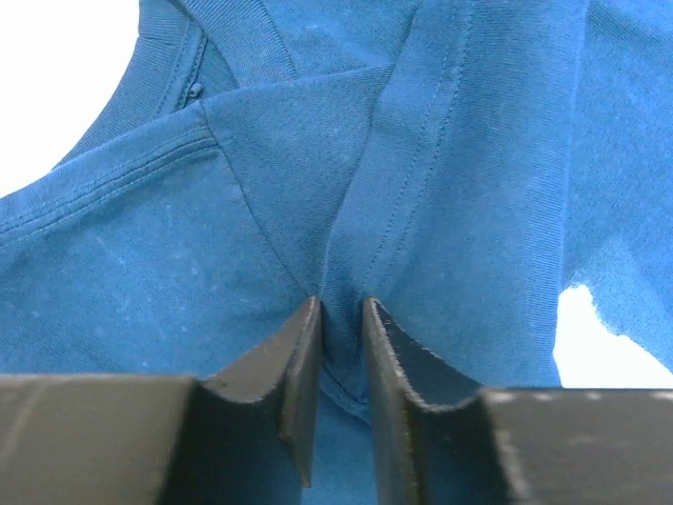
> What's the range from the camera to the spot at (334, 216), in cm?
about 14.9cm
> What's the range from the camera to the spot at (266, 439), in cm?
about 6.0cm
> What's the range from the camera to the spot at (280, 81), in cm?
about 14.6cm
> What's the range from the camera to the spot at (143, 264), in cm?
about 15.3cm
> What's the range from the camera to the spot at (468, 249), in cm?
about 13.9cm
